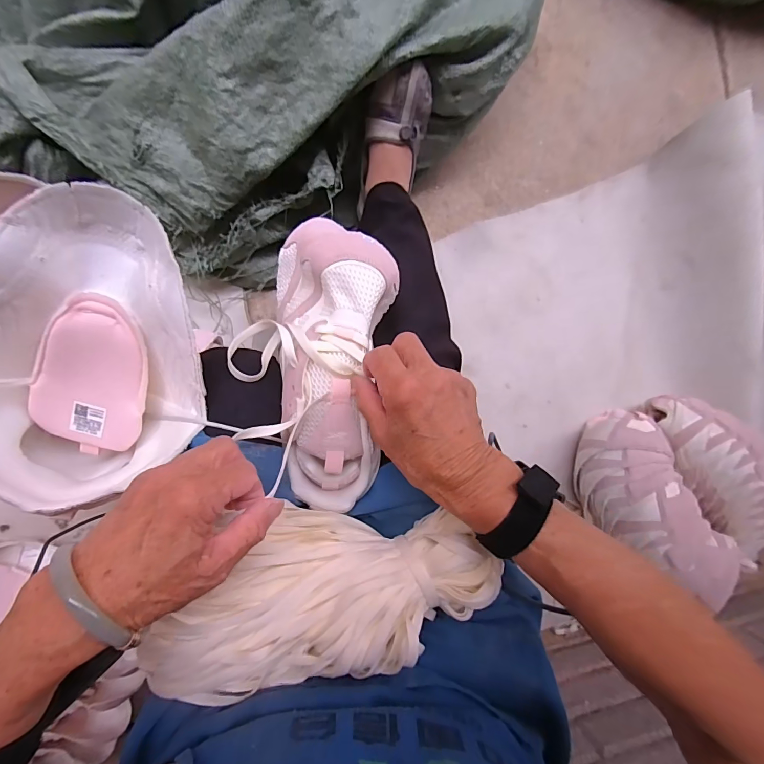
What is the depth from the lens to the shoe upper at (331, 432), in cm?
35.7
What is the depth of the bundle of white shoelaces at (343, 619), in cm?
31.5
